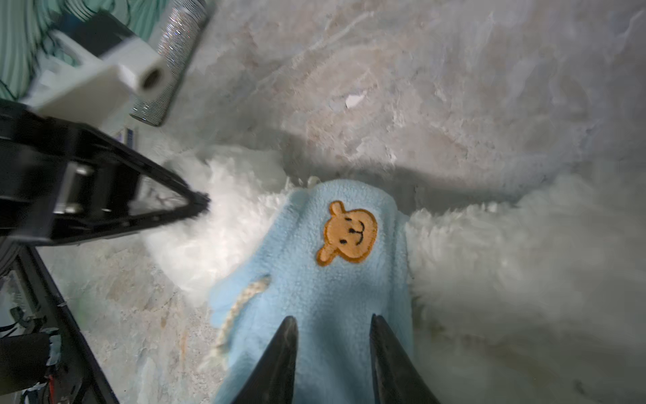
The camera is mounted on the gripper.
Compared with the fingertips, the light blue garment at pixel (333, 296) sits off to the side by 0.2 cm right.
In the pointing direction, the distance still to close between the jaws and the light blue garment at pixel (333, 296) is 2.2 cm.
